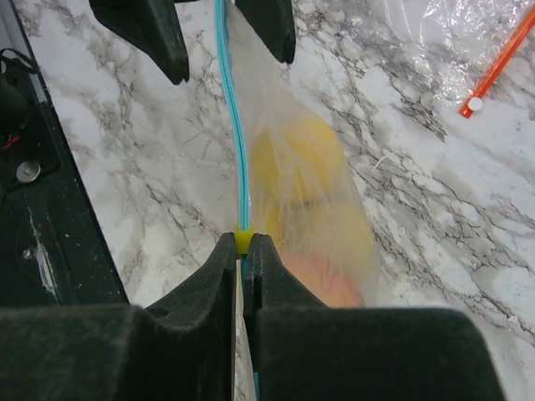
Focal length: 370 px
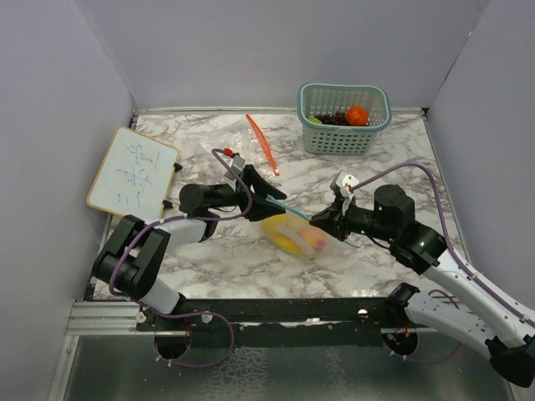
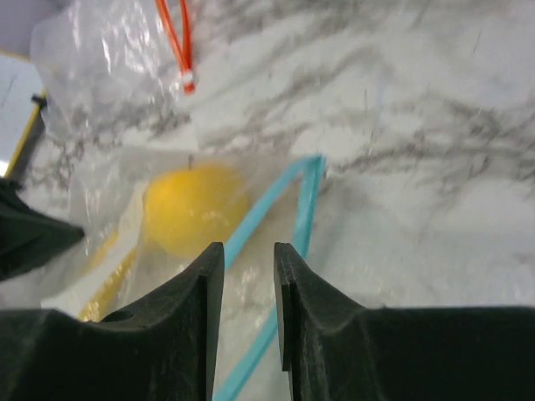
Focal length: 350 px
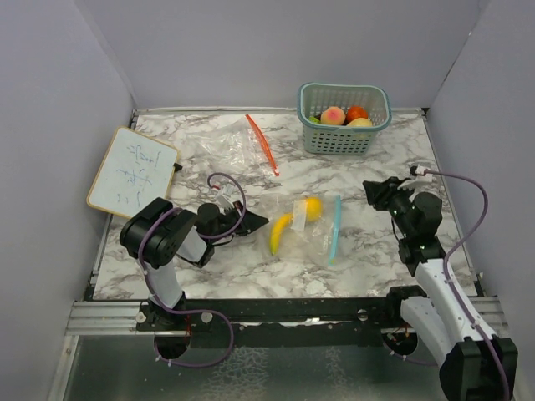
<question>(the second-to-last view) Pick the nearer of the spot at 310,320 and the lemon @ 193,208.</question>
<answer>The spot at 310,320 is closer to the camera.</answer>
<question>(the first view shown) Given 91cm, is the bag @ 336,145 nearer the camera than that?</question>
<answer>yes</answer>
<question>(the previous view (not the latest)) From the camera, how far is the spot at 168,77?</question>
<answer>It's 43.9cm away.</answer>
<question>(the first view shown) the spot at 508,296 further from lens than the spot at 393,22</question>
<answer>no</answer>
